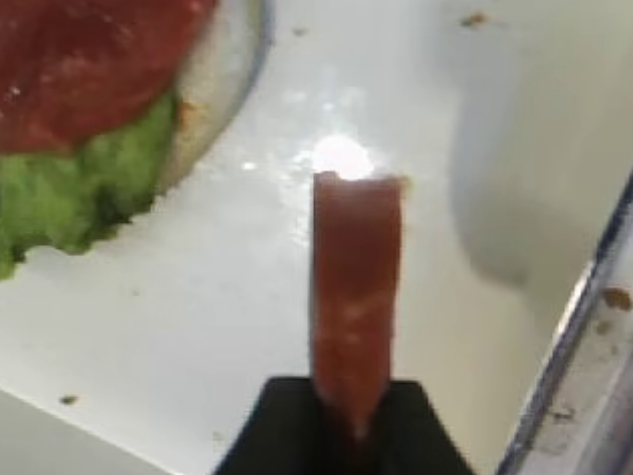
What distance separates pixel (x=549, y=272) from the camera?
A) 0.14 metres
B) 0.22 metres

B) 0.22 metres

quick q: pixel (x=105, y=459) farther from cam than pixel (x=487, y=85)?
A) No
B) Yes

B) Yes

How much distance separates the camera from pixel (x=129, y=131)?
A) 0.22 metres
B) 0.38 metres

A) 0.22 metres

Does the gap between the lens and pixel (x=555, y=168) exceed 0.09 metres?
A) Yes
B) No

A) Yes

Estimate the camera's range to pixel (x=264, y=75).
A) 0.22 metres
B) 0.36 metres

A) 0.22 metres

